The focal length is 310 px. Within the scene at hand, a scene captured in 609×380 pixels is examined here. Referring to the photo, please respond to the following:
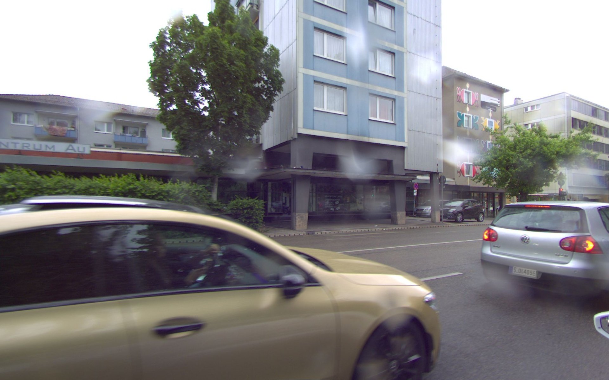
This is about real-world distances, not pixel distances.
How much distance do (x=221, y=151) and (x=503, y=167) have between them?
2581 cm

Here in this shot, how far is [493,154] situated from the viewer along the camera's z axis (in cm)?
2756

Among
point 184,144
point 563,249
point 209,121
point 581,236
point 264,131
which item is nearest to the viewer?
point 581,236

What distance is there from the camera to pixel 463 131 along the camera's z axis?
36659 mm

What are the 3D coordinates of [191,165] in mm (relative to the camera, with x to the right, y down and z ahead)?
(-5517, -1212, 14879)

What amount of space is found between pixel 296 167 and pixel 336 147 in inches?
120

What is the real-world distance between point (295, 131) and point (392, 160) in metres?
6.89

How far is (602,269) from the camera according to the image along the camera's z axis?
404 centimetres

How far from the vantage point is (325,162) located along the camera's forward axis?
2183cm

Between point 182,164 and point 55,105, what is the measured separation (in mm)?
33906

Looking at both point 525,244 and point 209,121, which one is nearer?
point 525,244

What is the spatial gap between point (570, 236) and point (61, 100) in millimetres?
48076

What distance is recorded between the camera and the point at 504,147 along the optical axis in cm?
2973

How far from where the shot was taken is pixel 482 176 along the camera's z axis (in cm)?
3072

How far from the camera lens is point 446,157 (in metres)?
36.2

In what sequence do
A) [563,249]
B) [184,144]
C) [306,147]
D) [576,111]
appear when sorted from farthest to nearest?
[576,111]
[306,147]
[184,144]
[563,249]

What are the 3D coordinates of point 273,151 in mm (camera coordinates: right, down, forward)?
(-2134, -2470, 19846)

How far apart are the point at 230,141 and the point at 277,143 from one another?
342 cm

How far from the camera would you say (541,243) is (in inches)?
175

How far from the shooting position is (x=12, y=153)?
38.4 feet

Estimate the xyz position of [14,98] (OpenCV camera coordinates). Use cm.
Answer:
(-3295, -1021, 3516)

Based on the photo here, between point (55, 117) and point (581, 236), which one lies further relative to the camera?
point (55, 117)

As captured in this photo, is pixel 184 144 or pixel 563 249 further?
pixel 184 144
